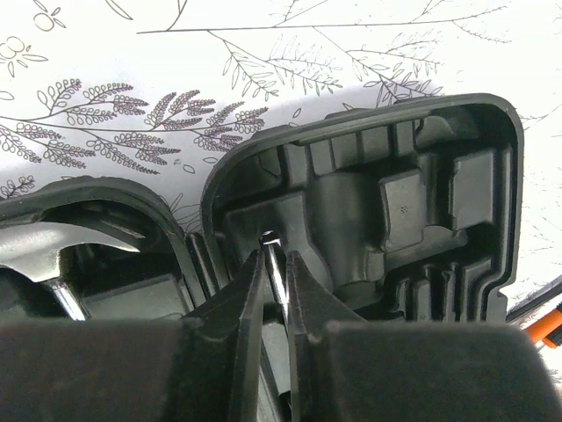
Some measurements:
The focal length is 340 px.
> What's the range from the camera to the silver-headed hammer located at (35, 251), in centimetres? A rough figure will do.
13 cm
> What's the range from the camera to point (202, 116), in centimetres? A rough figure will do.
14 cm
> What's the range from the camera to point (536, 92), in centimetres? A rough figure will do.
18 cm
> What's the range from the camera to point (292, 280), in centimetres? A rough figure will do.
11 cm
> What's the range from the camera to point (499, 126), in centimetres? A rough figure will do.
15 cm
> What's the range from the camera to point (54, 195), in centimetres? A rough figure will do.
12 cm
